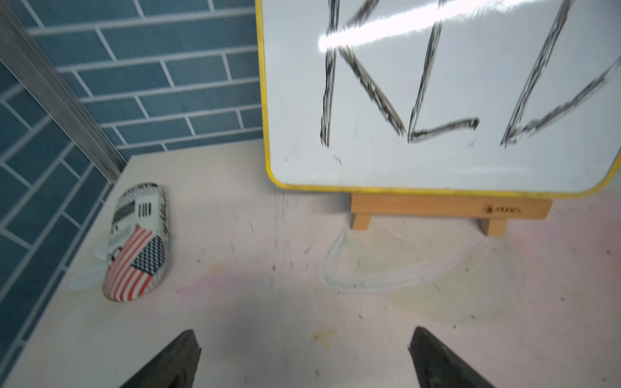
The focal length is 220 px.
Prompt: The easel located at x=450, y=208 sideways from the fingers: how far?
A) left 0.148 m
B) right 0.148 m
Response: B

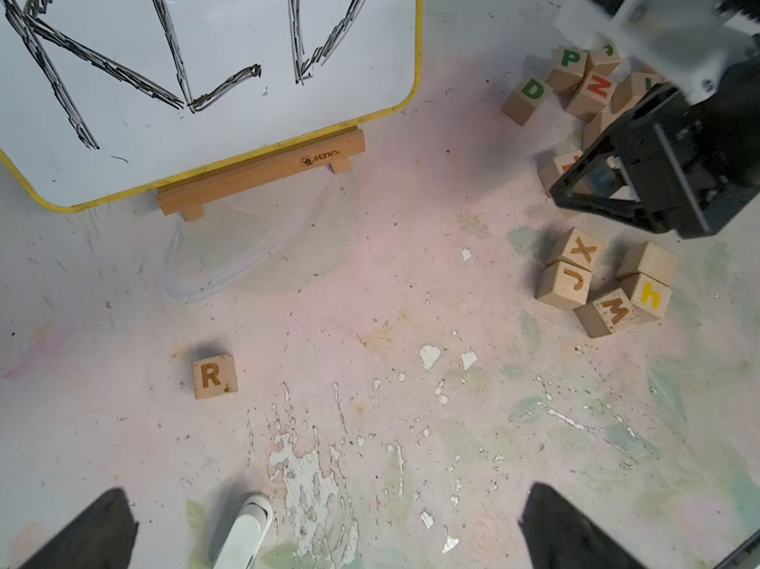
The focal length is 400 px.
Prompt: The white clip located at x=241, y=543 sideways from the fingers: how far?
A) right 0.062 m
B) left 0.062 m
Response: B

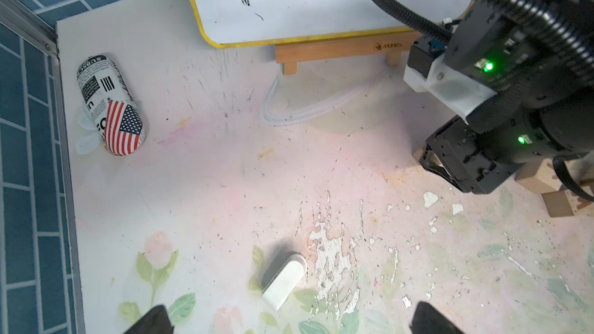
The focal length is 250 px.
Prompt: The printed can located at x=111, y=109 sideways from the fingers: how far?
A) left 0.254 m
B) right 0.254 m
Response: A

